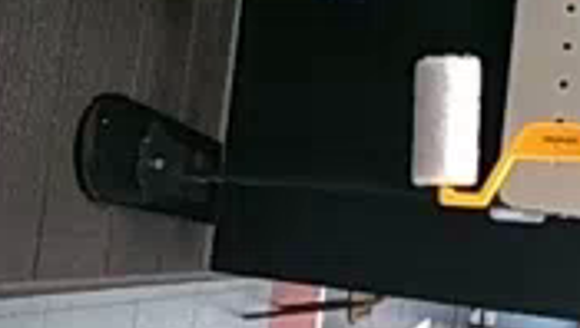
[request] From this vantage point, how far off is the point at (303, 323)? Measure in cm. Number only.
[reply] 342.6
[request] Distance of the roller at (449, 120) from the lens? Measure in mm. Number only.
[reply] 450
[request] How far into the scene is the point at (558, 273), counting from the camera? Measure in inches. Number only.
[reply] 22.7
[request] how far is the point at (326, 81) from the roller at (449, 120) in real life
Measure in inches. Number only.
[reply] 9.1
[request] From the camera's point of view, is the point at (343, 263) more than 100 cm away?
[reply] Nope
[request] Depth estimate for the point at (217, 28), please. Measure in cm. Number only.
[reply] 67.3
